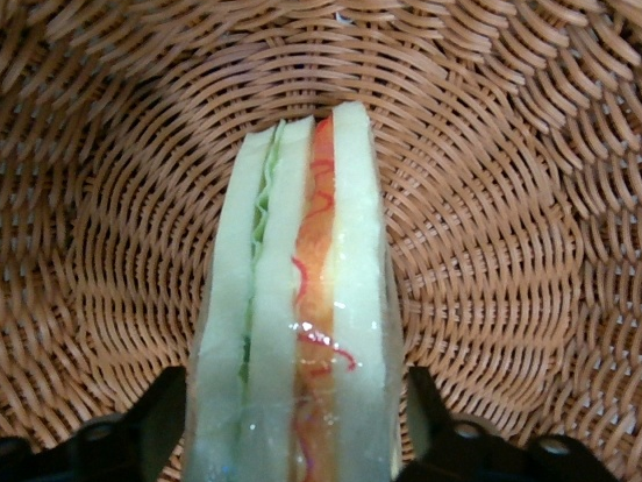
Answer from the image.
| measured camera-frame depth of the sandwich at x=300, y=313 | 5 inches. |
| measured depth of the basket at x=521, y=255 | 7 inches. |
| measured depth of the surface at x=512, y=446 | 4 inches. |
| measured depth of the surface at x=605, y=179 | 6 inches. |
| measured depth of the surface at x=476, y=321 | 7 inches. |
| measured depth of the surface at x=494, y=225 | 7 inches. |
